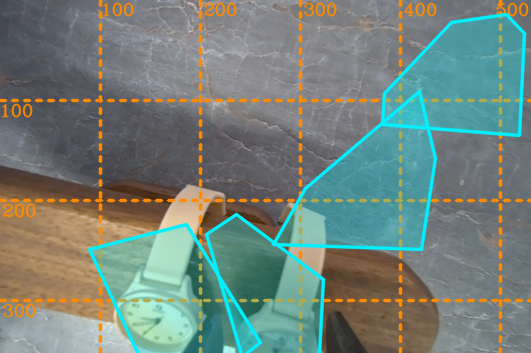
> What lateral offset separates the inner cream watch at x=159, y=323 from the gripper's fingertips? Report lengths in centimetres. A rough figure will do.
The TCP must translate sideways to align with the inner cream watch at x=159, y=323, by 4 cm left.
